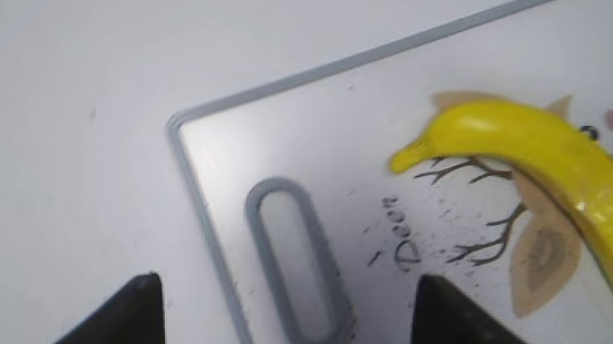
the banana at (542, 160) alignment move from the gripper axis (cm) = right 14.1; down 2.8
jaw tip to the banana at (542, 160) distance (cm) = 23.4
